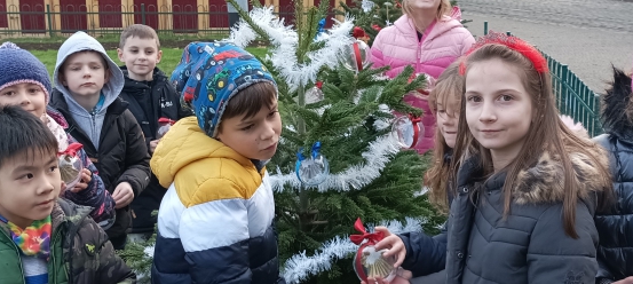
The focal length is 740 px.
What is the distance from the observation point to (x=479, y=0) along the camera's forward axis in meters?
30.0

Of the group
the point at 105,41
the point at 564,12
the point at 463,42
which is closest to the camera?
the point at 463,42

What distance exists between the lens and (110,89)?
4.21 m

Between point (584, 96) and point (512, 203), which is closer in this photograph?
point (512, 203)

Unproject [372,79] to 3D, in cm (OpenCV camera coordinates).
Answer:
(27, -30, 355)

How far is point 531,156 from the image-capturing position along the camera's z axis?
2.26m

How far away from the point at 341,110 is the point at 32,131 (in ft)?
3.94

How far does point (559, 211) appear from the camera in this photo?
2.11 metres

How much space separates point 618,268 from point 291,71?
1578 millimetres

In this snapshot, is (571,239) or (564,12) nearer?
(571,239)

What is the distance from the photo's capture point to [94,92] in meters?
4.05

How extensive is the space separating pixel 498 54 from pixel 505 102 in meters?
0.16

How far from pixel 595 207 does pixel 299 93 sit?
1556mm

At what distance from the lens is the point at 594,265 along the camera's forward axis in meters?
2.11

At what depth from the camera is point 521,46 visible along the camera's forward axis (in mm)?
2308

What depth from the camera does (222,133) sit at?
255 cm

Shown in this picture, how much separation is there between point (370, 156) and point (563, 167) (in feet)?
4.08

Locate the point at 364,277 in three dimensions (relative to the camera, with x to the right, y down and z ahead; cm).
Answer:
(17, 48, 263)

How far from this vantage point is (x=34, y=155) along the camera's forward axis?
8.00 feet

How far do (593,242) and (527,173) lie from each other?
277 millimetres

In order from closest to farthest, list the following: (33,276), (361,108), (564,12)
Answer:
(33,276) < (361,108) < (564,12)

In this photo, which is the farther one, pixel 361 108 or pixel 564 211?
pixel 361 108

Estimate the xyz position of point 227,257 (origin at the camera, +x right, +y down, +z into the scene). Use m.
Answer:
(-0.28, 0.37, 2.37)
